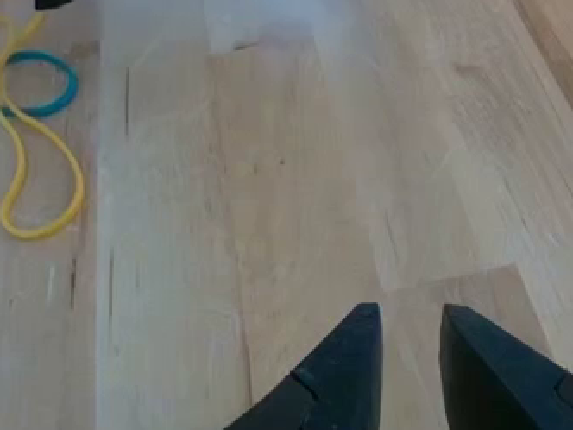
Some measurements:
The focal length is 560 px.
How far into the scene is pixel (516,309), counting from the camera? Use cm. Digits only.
16.3

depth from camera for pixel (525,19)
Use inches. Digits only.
9.0

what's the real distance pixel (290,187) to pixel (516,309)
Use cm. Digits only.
8.7

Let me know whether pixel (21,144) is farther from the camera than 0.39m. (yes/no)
No.

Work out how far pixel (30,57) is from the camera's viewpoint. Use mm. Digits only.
258

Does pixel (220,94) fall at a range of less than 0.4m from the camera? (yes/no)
Yes.

